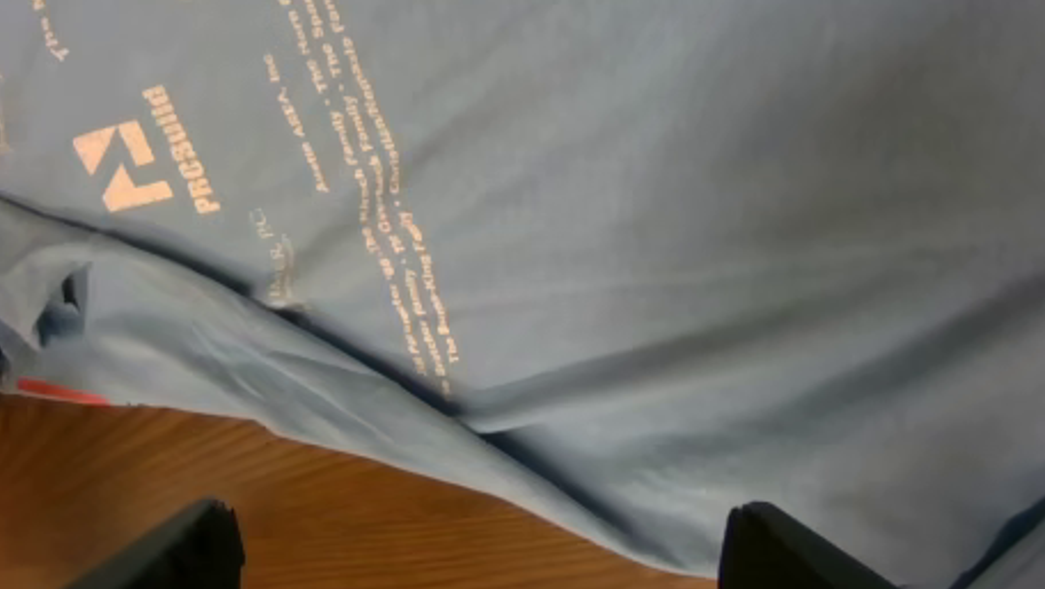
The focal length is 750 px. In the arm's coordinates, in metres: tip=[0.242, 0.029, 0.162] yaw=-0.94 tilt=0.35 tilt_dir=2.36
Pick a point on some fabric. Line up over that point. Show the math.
Fabric: at (635, 186)
Where the gripper would land: (665, 141)
Gap right in the picture ≈ -0.008 m
Gap up in the picture ≈ -0.018 m
Picture right, in the arm's axes = (cos(yaw), sin(yaw)) = (cos(-0.94), sin(-0.94)) = (0.590, -0.808)
Picture up, in the arm's axes = (-sin(yaw), cos(yaw)) = (0.808, 0.590)
Move = gap right × picture right + gap up × picture up = -0.008 × (0.590, -0.808) + (-0.018) × (0.808, 0.590) = (-0.019, -0.004) m
Goal = tip + move = (0.242, 0.029) + (-0.019, -0.004) = (0.223, 0.025) m
Distance to move = √((-0.019)² + (-0.004)²) = 0.019 m
Already lined up (within 0.02 m)? 0.019 < 0.02, so yes
